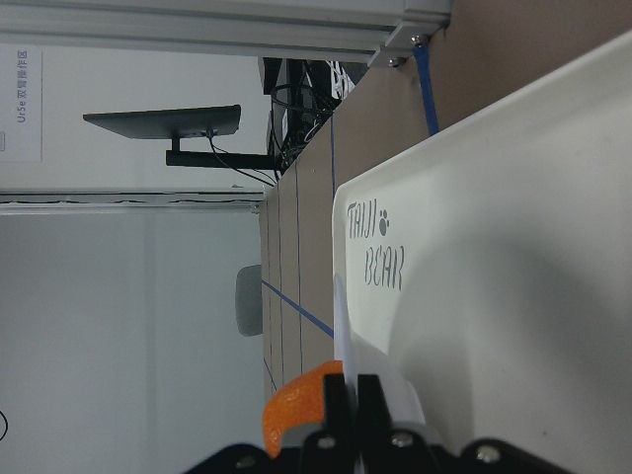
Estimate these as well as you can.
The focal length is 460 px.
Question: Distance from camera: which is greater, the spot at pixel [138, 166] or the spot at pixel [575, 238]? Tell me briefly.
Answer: That would be the spot at pixel [138, 166].

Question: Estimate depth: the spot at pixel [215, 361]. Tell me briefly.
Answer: Approximately 2.32 m.

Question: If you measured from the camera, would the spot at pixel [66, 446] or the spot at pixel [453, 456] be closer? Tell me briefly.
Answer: The spot at pixel [453, 456] is the nearer one.

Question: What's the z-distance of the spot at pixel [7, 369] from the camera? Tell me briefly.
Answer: 2.14 m.

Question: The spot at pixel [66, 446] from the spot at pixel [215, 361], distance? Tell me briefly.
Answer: The distance is about 0.79 m.

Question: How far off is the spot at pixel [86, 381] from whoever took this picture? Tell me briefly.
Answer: Looks like 2.20 m.

